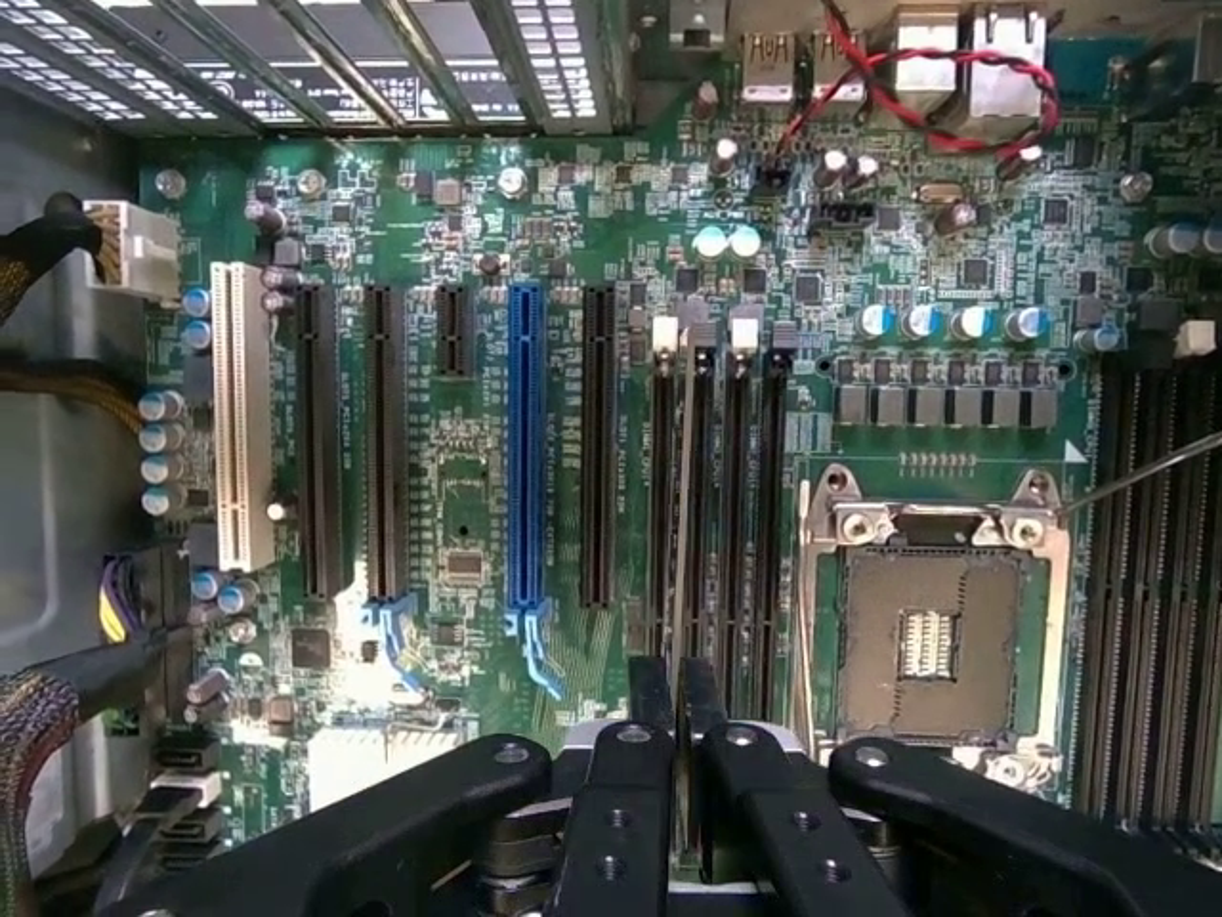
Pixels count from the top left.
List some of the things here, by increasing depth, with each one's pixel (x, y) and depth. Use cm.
- silver cylindrical capacitor: [831, 165], 19.4 cm
- silver cylindrical capacitor: [724, 155], 19.4 cm
- white SATA connector block: [140, 256], 19.6 cm
- silver cylindrical capacitor: [1163, 241], 19.8 cm
- silver cylindrical capacitor: [1030, 323], 19.8 cm
- silver cylindrical capacitor: [919, 321], 20.0 cm
- silver cylindrical capacitor: [873, 321], 20.2 cm
- black RAM slot: [455, 310], 20.4 cm
- black PCIe slot: [384, 331], 20.6 cm
- white PCI slot: [243, 447], 20.6 cm
- black PCIe slot: [598, 467], 20.8 cm
- black PCIe slot: [663, 384], 20.8 cm
- black PCIe slot: [736, 428], 20.9 cm
- black PCIe slot: [317, 453], 21.0 cm
- silver cylindrical capacitor: [163, 405], 21.2 cm
- blue PCIe slot: [529, 606], 21.3 cm
- silver cylindrical capacitor: [167, 436], 21.4 cm
- black RAM slot: [766, 591], 21.5 cm
- silver cylindrical capacitor: [168, 467], 21.5 cm
- silver cylindrical capacitor: [212, 682], 22.2 cm

